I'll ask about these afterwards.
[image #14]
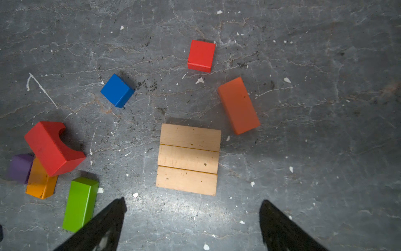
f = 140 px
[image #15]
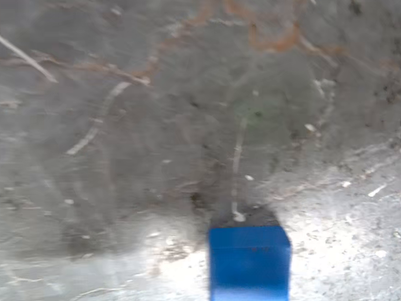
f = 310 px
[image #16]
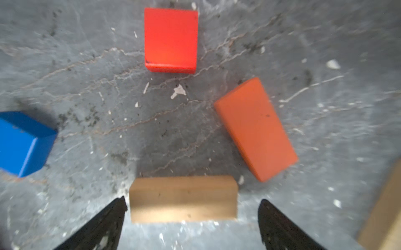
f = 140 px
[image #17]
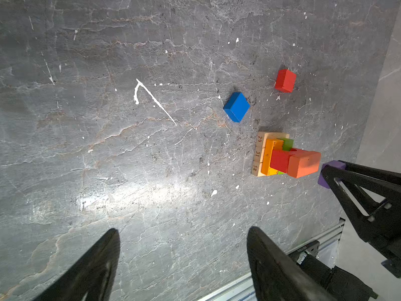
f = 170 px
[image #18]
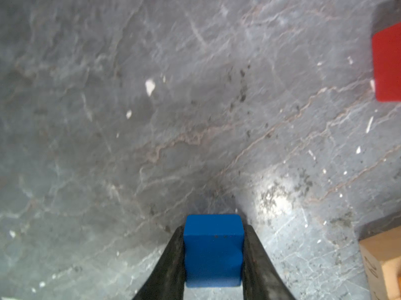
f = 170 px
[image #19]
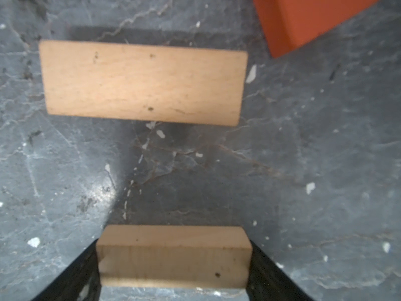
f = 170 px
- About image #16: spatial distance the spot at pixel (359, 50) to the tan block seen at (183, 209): 161mm
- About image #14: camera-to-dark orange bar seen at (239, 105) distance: 169mm
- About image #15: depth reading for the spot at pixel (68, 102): 109mm
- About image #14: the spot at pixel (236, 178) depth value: 181mm
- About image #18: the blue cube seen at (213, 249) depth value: 83mm
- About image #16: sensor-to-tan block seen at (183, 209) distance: 98mm
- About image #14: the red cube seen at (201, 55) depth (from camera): 174mm
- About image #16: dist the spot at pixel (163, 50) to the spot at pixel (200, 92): 35mm
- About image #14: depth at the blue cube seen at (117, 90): 182mm
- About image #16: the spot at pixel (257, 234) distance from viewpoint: 119mm
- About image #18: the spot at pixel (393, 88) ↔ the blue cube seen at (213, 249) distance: 107mm
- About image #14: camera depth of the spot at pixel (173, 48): 192mm
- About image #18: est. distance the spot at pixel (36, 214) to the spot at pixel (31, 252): 24mm
